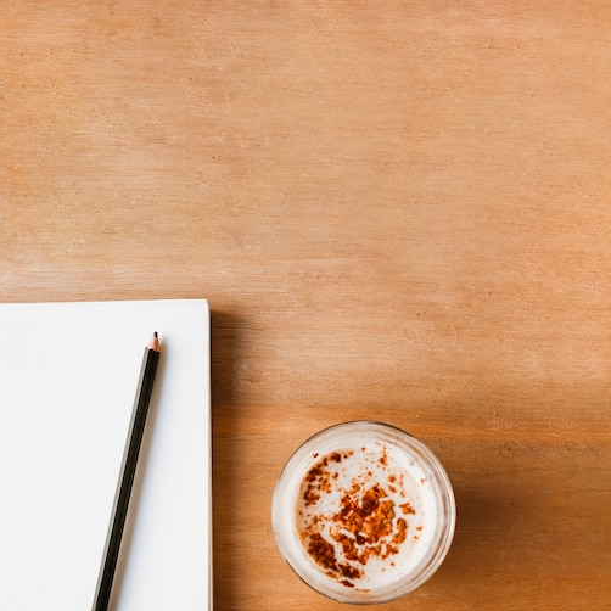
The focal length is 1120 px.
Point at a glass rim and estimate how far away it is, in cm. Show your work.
Pixel: (291, 530)
Endpoints: (272, 515), (454, 513)
Apparent span = √((454 - 272)² + (515 - 513)²) = 182 px
True span ≈ 8.8 cm
Depth = focal length · true span / apparent span = 1120 · 8.8 / 182 = 54.2 cm
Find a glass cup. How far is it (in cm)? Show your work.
Pixel: (364, 511)
Endpoints: (289, 460), (439, 565)
Apparent span = √((439 - 289)² + (565 - 460)²) = 183 px
True span ≈ 9.0 cm
Depth = focal length · true span / apparent span = 1120 · 9.0 / 183 = 55.1 cm
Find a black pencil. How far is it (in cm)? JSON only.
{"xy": [118, 523], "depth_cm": 54.9}
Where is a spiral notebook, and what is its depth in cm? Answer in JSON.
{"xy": [52, 511], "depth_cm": 55.7}
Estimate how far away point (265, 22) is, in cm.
57.3
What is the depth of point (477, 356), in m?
0.566
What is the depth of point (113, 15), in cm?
57.5
